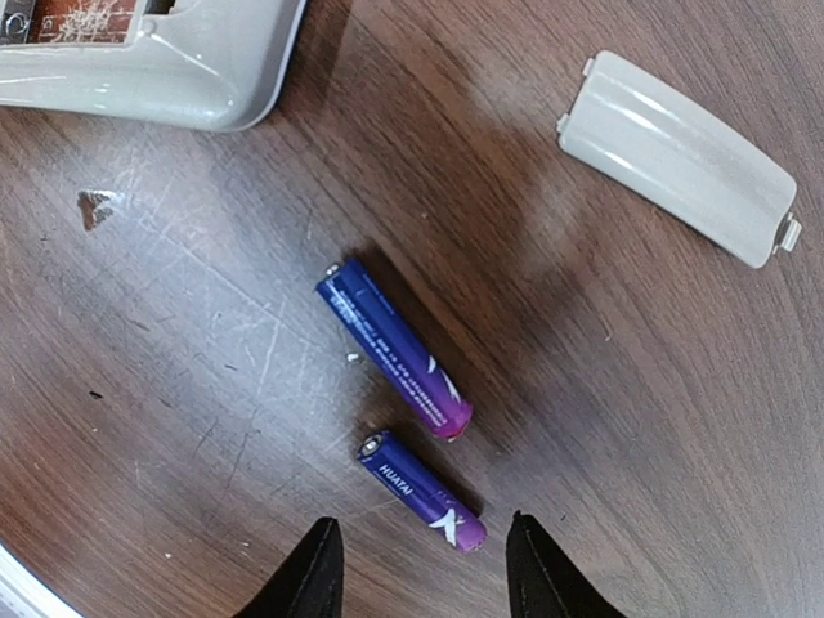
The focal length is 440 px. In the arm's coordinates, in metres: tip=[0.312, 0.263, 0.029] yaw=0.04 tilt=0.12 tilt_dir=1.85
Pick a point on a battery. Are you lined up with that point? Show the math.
Battery: pixel (381, 453)
Spot straight below the gripper: (426, 514)
Offset right in the picture ≈ -0.009 m
Offset up in the picture ≈ 0.019 m
Picture right, in the arm's axes = (cos(yaw), sin(yaw)) = (cos(0.04), sin(0.04)) = (0.999, 0.040)
Picture up, in the arm's axes = (-sin(yaw), cos(yaw)) = (-0.040, 0.999)
Move = offset right × picture right + offset up × picture up = -0.009 × (0.999, 0.040) + 0.019 × (-0.040, 0.999) = (-0.010, 0.019) m
New position = tip + move = (0.312, 0.263) + (-0.010, 0.019) = (0.302, 0.282) m
Length of the move = √((-0.010)² + 0.019²) = 0.021 m
Lined up (within 0.02 m)? 0.021 ≥ 0.02, so no
